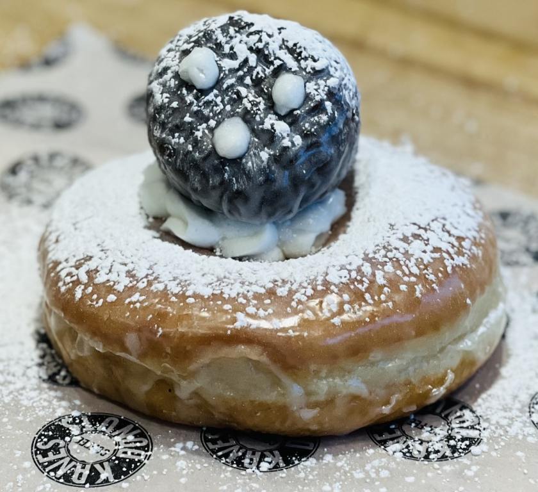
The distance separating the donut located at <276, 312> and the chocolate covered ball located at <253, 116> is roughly four centimetres.
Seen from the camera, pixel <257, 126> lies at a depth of twenty-six centimetres.
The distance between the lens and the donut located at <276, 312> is twenty-five centimetres.
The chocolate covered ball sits twenty-six centimetres from the camera.
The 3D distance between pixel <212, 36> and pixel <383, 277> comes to seven centimetres.
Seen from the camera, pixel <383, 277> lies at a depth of twenty-six centimetres.
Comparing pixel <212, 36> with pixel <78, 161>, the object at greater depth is pixel <78, 161>.
